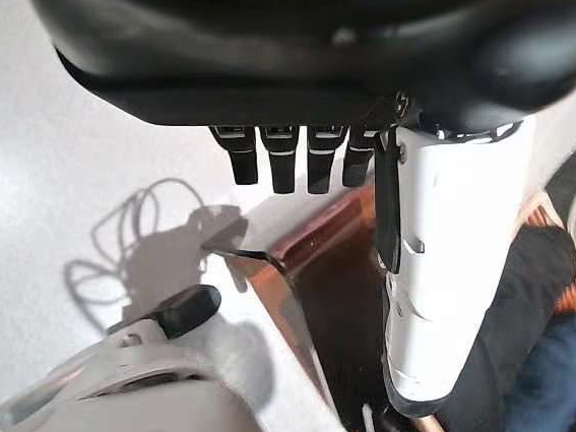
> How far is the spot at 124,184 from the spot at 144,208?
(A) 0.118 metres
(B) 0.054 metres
(B)
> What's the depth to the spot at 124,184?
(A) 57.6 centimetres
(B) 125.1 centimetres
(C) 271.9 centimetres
(A)
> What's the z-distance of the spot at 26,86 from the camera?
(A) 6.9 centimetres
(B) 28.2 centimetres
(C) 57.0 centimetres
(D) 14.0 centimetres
(C)
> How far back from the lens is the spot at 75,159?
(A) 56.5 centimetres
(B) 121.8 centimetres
(A)
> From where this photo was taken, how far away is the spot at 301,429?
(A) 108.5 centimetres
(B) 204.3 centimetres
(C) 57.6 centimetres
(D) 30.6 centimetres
(C)
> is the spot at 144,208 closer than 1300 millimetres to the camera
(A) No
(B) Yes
(B)
